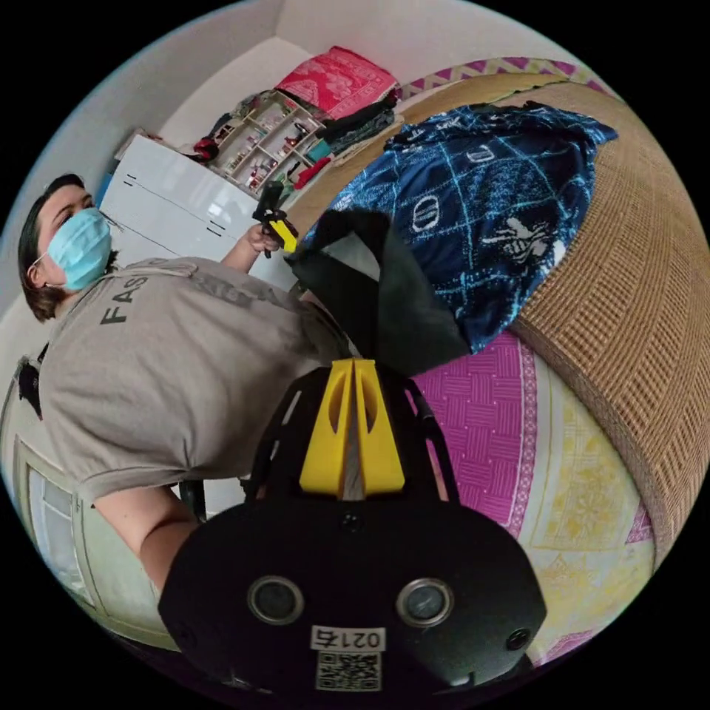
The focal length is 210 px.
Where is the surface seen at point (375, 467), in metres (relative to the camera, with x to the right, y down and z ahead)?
(0.005, 0.035, 0.066)

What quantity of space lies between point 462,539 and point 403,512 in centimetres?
1.8

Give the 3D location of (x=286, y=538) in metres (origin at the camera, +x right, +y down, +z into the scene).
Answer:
(-0.018, 0.043, 0.040)

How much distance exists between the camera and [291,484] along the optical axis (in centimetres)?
6.0

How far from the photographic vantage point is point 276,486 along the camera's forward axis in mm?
58

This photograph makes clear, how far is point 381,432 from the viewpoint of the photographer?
0.078 m

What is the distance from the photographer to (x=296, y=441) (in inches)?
2.89

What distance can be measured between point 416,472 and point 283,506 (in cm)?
4.3

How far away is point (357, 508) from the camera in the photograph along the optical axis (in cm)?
4.8

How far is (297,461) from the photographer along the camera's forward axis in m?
0.067

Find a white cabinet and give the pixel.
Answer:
[170, 214]

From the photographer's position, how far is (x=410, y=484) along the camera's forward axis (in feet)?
0.199

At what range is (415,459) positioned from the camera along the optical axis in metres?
0.068
